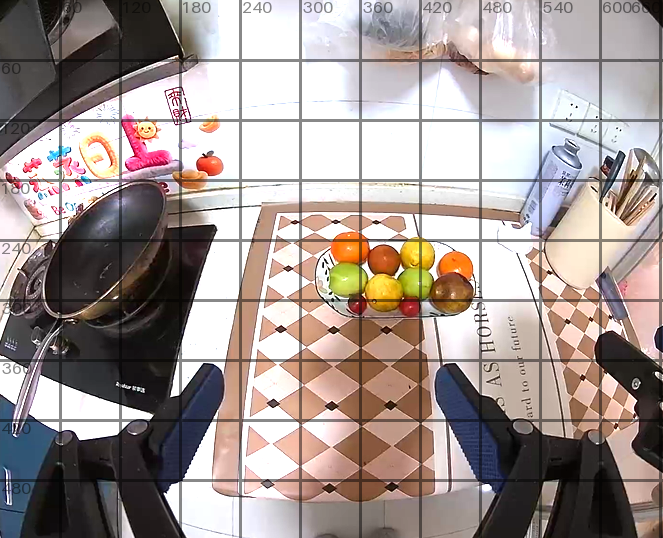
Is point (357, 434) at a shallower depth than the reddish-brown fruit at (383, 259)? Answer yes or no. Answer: Yes
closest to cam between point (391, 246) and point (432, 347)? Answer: Point (432, 347)
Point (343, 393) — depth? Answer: Approx. 15.5 inches
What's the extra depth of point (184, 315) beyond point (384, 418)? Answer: Approx. 4.0 inches
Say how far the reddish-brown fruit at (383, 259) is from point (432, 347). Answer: Approx. 6.4 inches
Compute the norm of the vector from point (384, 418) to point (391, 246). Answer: Approx. 11.7 inches
